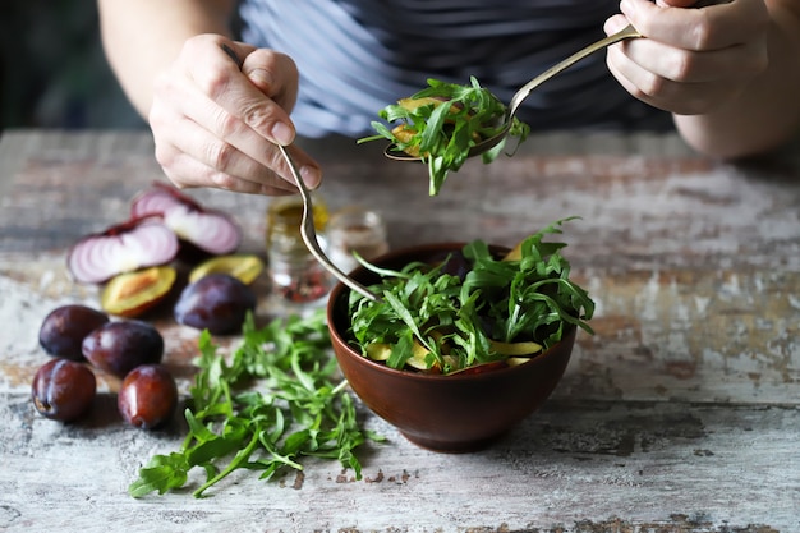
Operator: How far into the scene is the metal fork near (312, 234), counting from the camera in millimetres?
Robot: around 874 millimetres
Operator: Would the brown ceramic bowl near (442, 394) be more than 370 millimetres from the camera in this shot? (yes/no)
Robot: yes
Operator: Say whether the surface at (735, 286) sits closer to the lens than the metal spoon near (527, 91) does. (yes/no)
Robot: no
Operator: From where this photo was taken, how far away is the glass jar with oil near (295, 254) in millimetres?
Robot: around 1033 millimetres
Operator: Estimate the real-world distance between the brown ceramic bowl near (442, 394) and the metal spoon near (527, 91). In millimetres, please.
Robot: around 177 millimetres
Operator: Which is the more faraway one, the surface at (115, 430) or the red onion slice near (122, 251)?
Robot: the red onion slice near (122, 251)
Operator: Report the point-to-point distance between the red onion slice near (122, 251) and the metal fork near (312, 234). In millimetres, please.
Robot: around 223 millimetres
Operator: What's the camera's distance to the surface at (647, 364) in millimetres?
Robot: around 947 millimetres
